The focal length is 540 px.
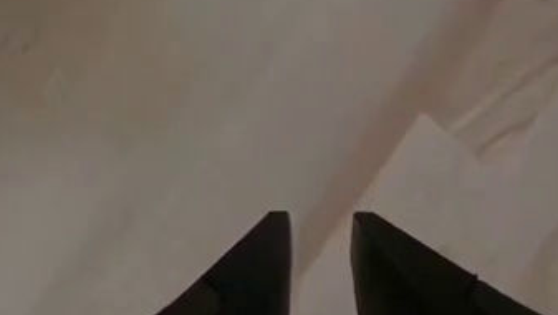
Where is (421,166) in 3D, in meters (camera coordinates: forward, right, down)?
(0.199, 0.053, 0.003)

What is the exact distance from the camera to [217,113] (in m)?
0.165

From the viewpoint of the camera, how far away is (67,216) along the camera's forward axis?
15.8cm

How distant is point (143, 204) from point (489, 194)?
135mm

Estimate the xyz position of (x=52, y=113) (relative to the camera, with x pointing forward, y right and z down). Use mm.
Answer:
(148, -63, -12)

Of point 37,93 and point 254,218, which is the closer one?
point 37,93

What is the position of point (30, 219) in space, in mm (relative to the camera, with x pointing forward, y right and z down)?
(155, -72, 18)

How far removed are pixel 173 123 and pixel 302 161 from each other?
0.150 feet

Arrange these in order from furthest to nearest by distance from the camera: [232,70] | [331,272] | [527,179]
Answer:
1. [527,179]
2. [331,272]
3. [232,70]

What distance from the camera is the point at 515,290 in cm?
23.7

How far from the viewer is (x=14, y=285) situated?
0.159 m

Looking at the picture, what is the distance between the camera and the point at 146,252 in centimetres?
17.1

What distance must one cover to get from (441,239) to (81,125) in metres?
0.141

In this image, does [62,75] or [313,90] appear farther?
[313,90]

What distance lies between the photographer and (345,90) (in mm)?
179

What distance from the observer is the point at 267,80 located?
0.168 metres

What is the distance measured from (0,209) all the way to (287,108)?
0.294 feet

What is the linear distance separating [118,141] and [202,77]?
0.031 metres

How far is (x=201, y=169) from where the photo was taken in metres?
0.169

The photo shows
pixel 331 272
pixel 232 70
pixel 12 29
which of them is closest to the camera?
pixel 12 29

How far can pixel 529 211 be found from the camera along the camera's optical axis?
225 millimetres

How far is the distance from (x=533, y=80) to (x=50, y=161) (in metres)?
0.175

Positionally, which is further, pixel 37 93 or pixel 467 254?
pixel 467 254
